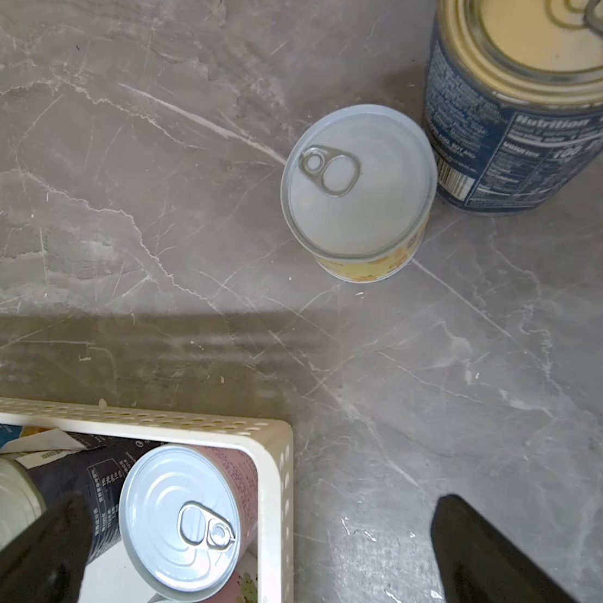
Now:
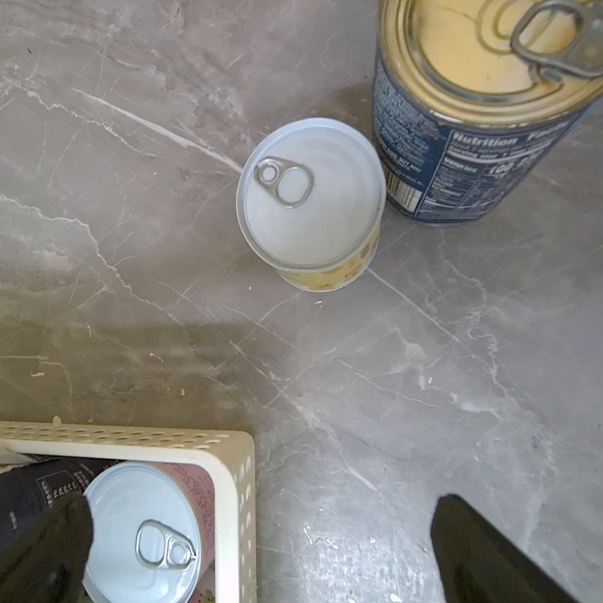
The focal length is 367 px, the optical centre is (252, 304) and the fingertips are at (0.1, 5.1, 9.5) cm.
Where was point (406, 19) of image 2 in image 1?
out of view
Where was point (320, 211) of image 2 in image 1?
[367, 200]
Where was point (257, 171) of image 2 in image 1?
[302, 160]
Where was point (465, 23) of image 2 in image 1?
out of view
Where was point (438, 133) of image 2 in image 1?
[499, 116]
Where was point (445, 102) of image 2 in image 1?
[509, 82]
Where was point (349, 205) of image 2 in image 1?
[398, 193]
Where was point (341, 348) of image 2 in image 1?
[382, 340]
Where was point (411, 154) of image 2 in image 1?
[466, 140]
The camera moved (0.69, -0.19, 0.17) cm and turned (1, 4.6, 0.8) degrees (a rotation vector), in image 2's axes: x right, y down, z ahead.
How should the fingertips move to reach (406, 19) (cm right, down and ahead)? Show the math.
Match in image 1: out of view, so can't triangulate
Estimated depth ≈ 13.5 cm
Right of the camera ≈ 5.7 cm
Down from the camera ≈ -9.8 cm
From the fingertips = (right, down, depth) - fingertips = (5.7, -9.8, 13.5) - (0.1, 5.1, 9.5) = (5.6, -14.9, 4.0) cm
If I closed now, would that point be between the fingertips? no
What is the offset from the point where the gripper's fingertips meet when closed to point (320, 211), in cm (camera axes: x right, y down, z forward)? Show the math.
Match in image 1: (367, 200)
Lens distortion: small, but non-square pixels can throw off triangulation
Estimated depth ≈ 18.7 cm
Right of the camera ≈ 3.5 cm
Down from the camera ≈ -4.4 cm
From the fingertips = (right, down, depth) - fingertips = (3.5, -4.4, 18.7) - (0.1, 5.1, 9.5) = (3.4, -9.5, 9.2) cm
If I closed now, would that point be between the fingertips? no
